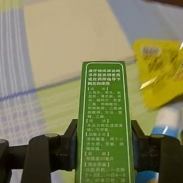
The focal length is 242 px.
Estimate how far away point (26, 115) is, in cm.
28.5
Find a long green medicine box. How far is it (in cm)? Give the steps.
Position in the image: (106, 107)
Opposite edges: (77, 126), (131, 126)
Size in pixels = 131 − 77 = 54 px
Actual size ≈ 2.8 cm
Distance = focal length × actual size ÷ size in pixels = 242 × 2.8 ÷ 54 = 12.5 cm
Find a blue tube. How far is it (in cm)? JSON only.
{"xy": [163, 123], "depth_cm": 25.8}
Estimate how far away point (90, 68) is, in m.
0.153
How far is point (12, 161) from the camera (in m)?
0.092
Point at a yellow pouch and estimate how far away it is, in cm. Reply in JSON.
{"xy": [163, 72], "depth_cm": 31.0}
